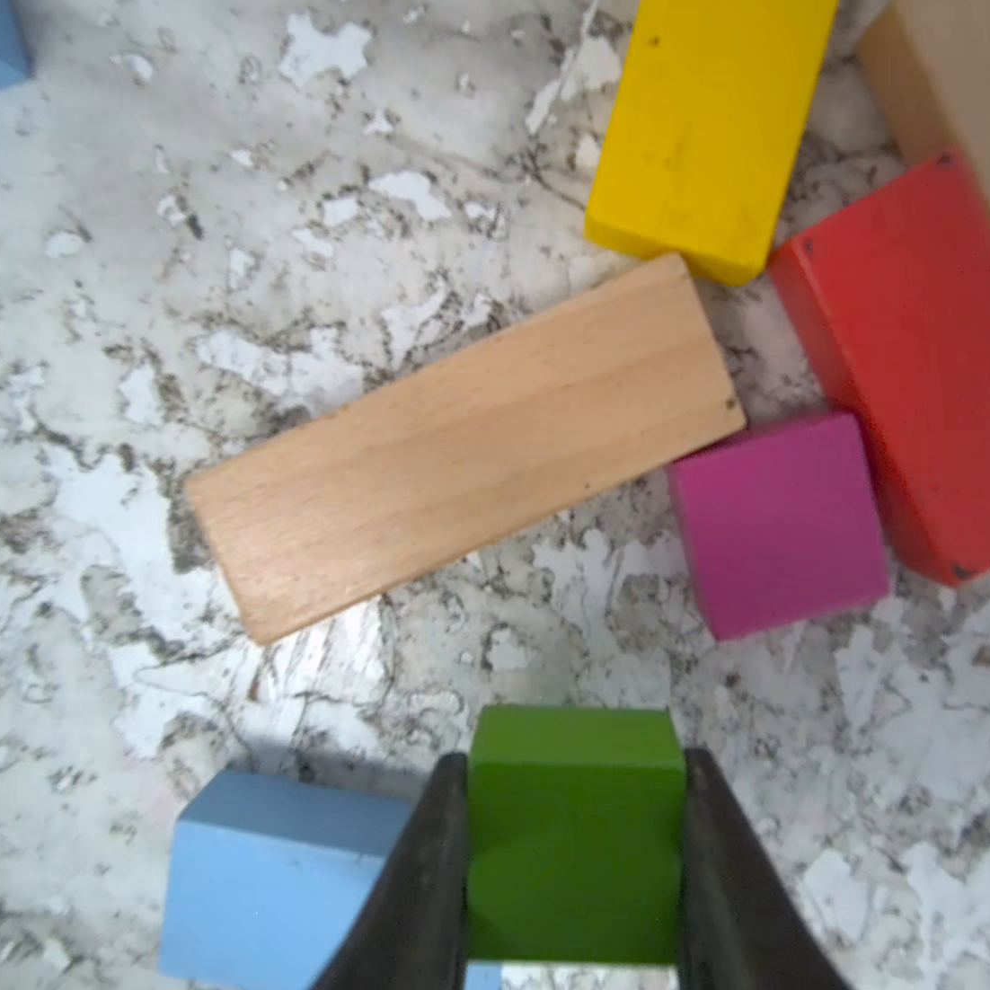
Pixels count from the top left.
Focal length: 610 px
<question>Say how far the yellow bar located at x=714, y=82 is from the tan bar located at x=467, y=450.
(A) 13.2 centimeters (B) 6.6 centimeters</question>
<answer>(B) 6.6 centimeters</answer>
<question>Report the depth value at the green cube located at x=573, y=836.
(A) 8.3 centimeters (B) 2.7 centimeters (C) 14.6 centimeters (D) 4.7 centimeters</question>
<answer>(A) 8.3 centimeters</answer>
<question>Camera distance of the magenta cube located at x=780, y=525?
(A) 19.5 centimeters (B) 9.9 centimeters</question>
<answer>(B) 9.9 centimeters</answer>
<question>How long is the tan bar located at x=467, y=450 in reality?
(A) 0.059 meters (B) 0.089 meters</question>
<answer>(B) 0.089 meters</answer>
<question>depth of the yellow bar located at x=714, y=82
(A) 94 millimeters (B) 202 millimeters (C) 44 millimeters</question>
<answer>(A) 94 millimeters</answer>
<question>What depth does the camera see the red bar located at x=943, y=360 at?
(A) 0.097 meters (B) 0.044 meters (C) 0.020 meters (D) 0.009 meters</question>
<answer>(A) 0.097 meters</answer>
